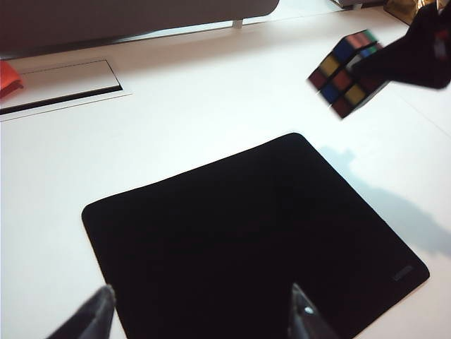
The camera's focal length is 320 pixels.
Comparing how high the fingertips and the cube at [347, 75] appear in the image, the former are lower.
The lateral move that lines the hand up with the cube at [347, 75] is 12 centimetres right.
